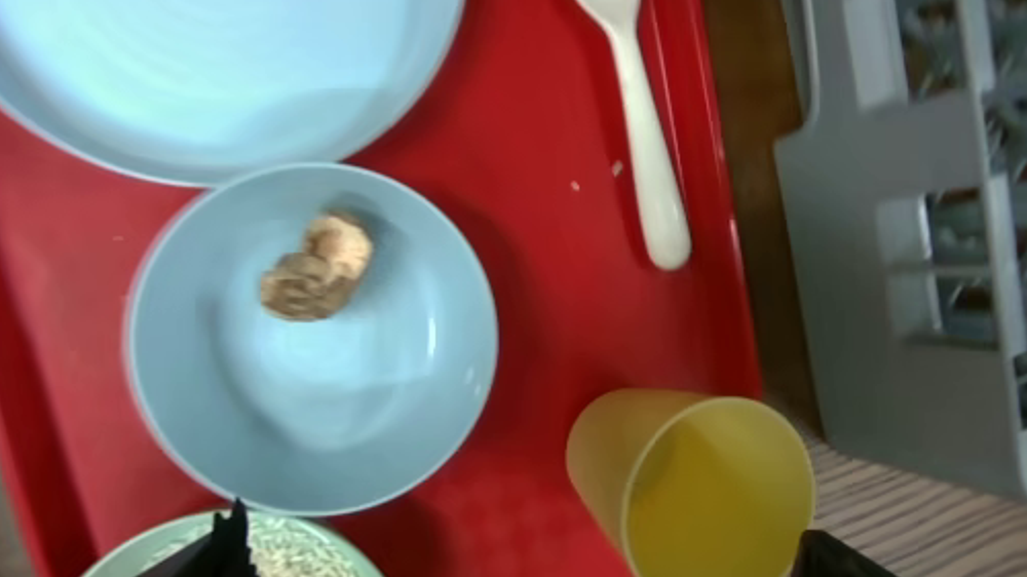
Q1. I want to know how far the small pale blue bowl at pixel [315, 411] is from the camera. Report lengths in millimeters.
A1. 261mm.

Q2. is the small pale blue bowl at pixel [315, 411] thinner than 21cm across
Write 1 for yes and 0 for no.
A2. 1

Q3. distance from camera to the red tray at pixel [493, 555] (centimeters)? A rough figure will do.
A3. 29cm.

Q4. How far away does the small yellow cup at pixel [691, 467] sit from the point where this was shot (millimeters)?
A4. 277mm.

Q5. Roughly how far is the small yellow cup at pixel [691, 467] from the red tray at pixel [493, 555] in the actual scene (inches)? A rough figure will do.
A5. 4in.

